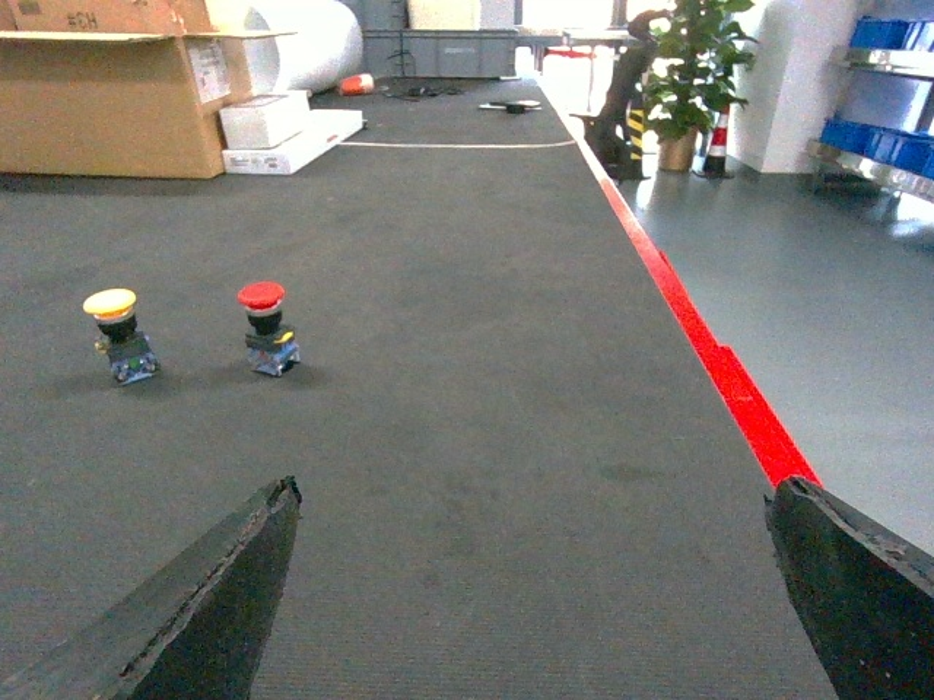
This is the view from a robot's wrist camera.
Check whether the dark conveyor belt at (511, 444) sits less than 6 in away from the jaw tips. -> no
